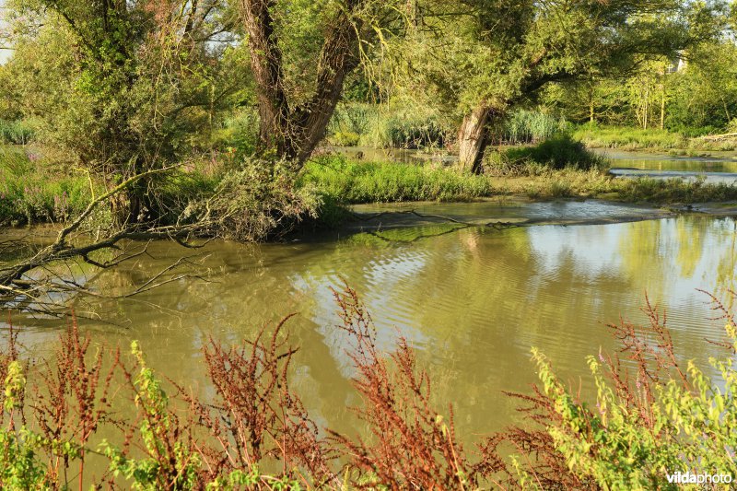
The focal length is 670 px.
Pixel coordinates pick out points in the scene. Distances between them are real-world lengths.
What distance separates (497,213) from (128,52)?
8.70 meters

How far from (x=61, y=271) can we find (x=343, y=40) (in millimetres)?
5959

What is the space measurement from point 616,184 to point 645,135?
22.9 m

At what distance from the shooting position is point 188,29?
1260cm

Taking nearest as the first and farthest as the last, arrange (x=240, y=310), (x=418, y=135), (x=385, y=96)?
1. (x=240, y=310)
2. (x=385, y=96)
3. (x=418, y=135)

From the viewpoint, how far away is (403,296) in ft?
28.1

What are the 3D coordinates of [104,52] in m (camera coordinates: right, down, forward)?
(-4.08, -2.98, 10.36)

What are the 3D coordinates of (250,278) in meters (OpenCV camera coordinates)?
(-1.69, 0.47, 9.56)

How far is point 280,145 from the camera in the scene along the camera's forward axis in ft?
39.2

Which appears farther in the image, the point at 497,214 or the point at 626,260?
the point at 497,214

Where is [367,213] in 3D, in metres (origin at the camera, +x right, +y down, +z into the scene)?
(-0.03, -0.72, 14.95)

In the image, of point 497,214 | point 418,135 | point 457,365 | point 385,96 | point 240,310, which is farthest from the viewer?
point 418,135

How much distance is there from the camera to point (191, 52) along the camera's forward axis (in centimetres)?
1123

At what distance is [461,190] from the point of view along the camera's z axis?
17.4m

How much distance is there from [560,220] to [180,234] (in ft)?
27.9

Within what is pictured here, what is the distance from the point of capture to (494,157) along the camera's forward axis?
20734 millimetres

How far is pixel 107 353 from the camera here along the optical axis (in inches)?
250

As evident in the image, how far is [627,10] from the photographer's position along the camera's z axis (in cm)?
1775

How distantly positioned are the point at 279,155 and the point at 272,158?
559 millimetres

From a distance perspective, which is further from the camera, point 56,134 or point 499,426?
point 56,134

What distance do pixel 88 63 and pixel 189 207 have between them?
2.85m

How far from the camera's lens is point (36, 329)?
7.07m

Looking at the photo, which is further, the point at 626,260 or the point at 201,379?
the point at 626,260
